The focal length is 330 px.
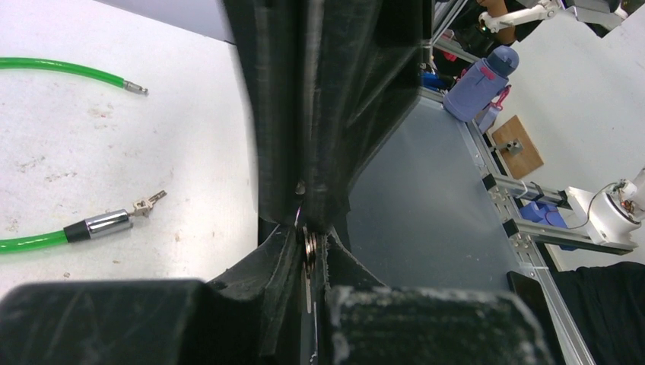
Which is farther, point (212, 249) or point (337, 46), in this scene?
point (212, 249)

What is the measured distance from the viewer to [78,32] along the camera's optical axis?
50.4 centimetres

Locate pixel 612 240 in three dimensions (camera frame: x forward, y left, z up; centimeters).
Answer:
(74.9, -67.3, -12.4)

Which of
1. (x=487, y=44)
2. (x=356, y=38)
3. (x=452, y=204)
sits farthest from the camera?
(x=487, y=44)

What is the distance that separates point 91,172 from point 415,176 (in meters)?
0.540

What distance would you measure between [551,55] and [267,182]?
291.3cm

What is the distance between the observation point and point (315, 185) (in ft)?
0.357

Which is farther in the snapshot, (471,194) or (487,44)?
(487,44)

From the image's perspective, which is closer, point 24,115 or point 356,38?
point 356,38

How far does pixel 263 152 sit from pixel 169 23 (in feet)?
2.195

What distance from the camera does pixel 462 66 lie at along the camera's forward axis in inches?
51.25

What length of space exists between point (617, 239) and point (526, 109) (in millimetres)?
2015

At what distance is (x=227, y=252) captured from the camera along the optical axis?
40.8 centimetres

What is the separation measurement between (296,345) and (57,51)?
1.888 ft

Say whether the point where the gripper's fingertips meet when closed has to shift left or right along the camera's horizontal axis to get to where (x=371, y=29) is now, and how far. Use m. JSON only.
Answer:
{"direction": "right", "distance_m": 0.020}

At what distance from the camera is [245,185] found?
0.475 metres

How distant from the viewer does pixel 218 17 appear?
650 millimetres

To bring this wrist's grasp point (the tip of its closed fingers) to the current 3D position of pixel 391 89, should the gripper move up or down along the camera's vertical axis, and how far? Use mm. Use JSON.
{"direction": "up", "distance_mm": 58}

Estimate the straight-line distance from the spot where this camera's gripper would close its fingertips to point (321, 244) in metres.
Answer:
0.042

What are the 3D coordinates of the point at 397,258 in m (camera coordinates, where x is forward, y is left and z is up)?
(0.518, -0.121, -0.114)

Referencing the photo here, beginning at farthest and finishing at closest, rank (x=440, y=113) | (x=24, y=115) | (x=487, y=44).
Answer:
(x=487, y=44) > (x=440, y=113) > (x=24, y=115)

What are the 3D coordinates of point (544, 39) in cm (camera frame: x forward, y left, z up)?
(237.6, -163.3, 107.8)

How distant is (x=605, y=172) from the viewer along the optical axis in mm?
1968

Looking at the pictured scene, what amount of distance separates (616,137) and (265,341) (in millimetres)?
2613

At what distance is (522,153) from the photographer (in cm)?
243.0

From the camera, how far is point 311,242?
0.388ft

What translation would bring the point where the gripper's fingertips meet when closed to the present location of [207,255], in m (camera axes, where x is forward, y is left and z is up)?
(0.246, 0.131, -0.065)
